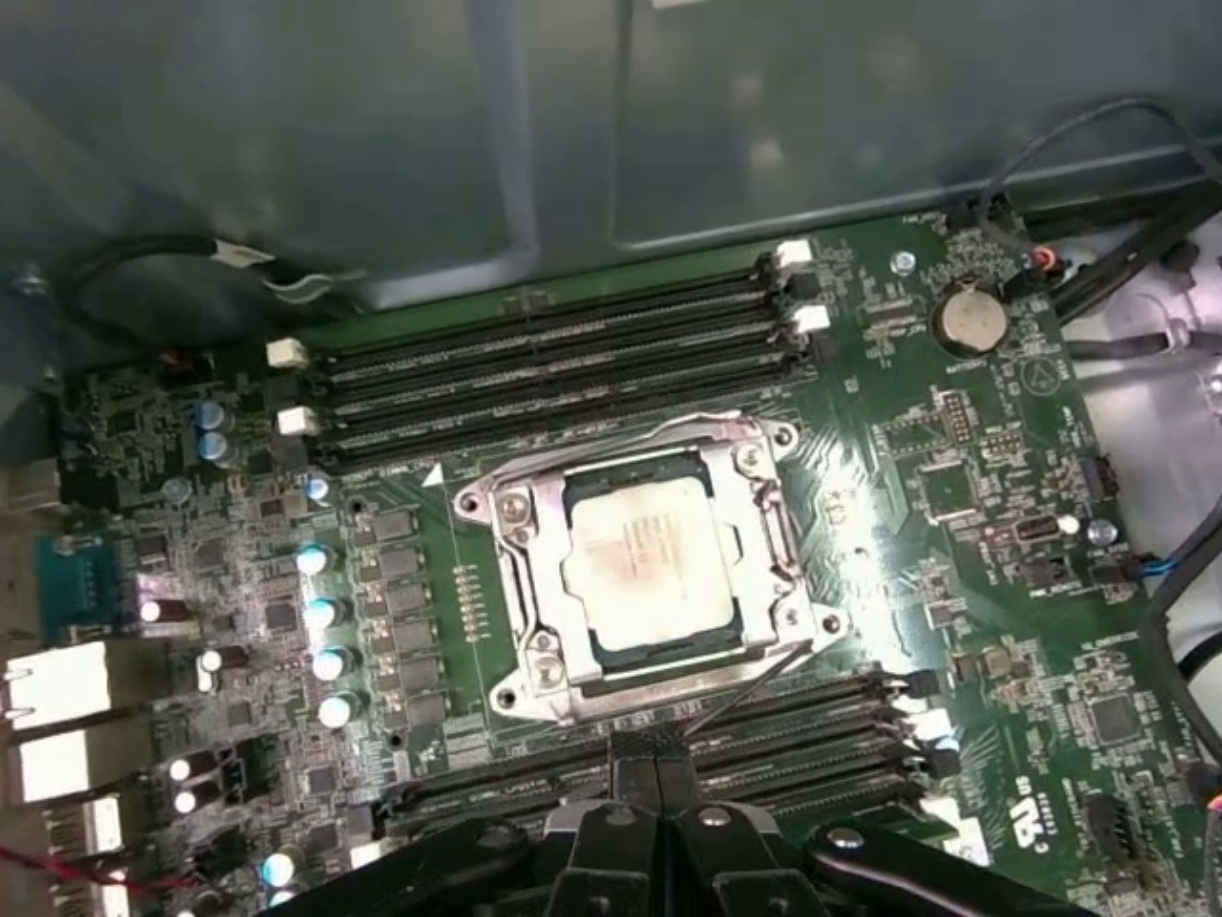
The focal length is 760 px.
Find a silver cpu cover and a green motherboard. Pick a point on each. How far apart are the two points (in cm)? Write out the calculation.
Silver cpu cover: at (646, 549), depth ≈ 21.1 cm
Green motherboard: at (337, 488), depth ≈ 21.8 cm
Gap across the image ≈ 9.0 cm
Depth gap = 21.8 - 21.1 = 0.7 cm
Total distance = √(gap across the image² + depth gap²) = √(9.0² + 0.7²) = 9.0 cm
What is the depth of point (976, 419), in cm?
23.0
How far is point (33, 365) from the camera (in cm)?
17.5
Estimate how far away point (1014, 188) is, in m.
0.24
